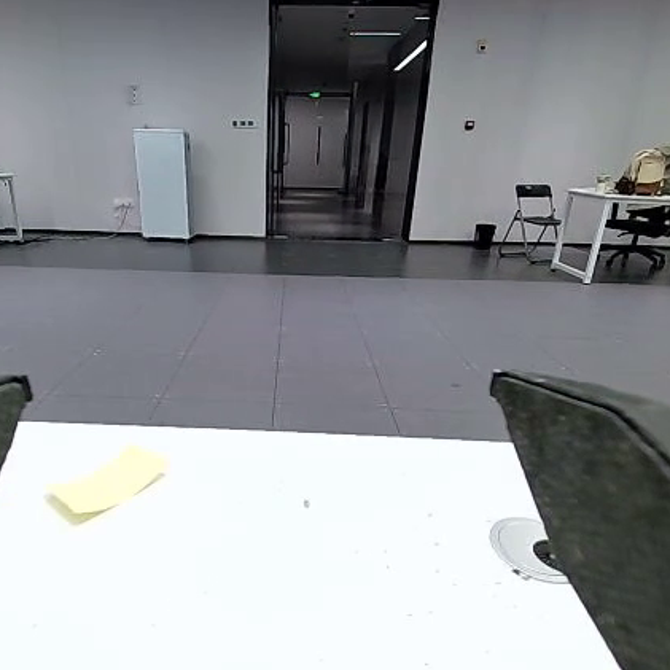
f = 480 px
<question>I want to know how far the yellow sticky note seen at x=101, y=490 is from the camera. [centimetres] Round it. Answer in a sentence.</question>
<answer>From where the picture was taken, the yellow sticky note seen at x=101, y=490 is about 39 centimetres away.</answer>
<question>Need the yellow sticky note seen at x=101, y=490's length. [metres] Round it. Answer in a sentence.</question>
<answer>The longest measurement of the yellow sticky note seen at x=101, y=490 is around 0.08 metres.</answer>
